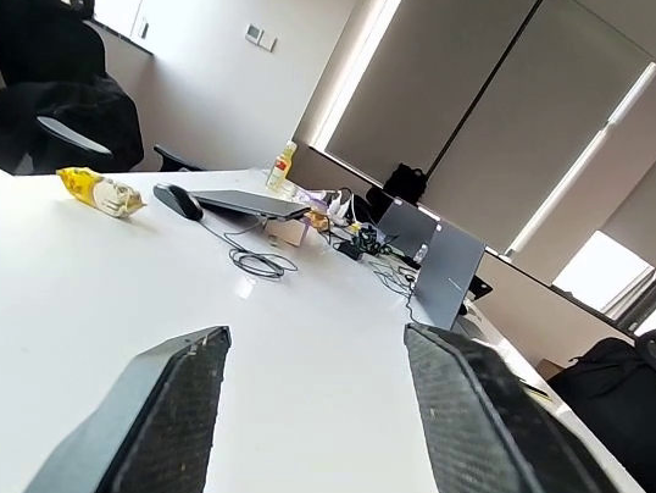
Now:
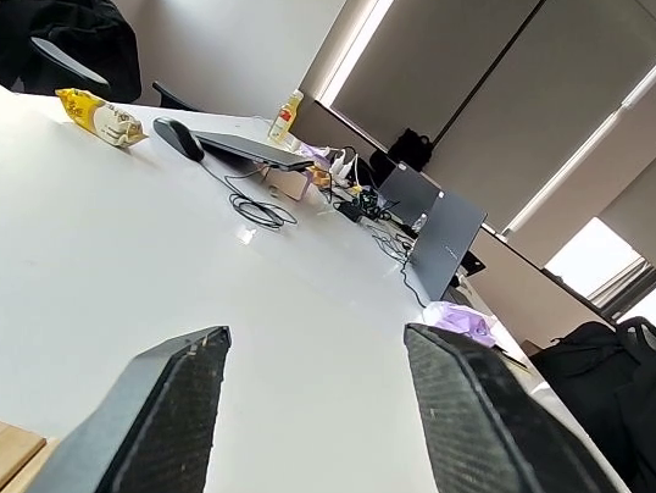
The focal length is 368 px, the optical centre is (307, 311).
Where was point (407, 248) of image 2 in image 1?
[411, 280]
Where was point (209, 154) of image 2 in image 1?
[208, 212]
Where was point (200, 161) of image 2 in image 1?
[199, 220]
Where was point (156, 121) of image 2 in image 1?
[156, 187]
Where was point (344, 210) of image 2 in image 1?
[344, 249]
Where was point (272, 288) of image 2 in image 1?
[275, 342]
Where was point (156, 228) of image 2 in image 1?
[156, 295]
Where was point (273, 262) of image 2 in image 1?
[275, 314]
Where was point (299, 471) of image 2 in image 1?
out of view
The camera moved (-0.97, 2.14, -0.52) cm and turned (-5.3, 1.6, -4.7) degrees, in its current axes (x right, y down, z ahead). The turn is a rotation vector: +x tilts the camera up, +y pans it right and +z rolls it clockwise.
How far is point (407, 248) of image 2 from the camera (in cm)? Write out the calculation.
Match in image 1: (411, 280)
Lens distortion: small
Without the rotation = (411, 280) rotated by (5.3, -1.6, 4.7) degrees = (405, 254)
Shift in y = 254 - 248 = 6 px, too small to triangulate
Estimated depth ~ 127.9 cm
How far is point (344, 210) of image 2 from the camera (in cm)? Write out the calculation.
Match in image 1: (344, 249)
Lens distortion: small
Without the rotation = (344, 249) rotated by (5.3, -1.6, 4.7) degrees = (341, 216)
Shift in y = 216 - 210 = 6 px, too small to triangulate
Estimated depth ~ 112.6 cm
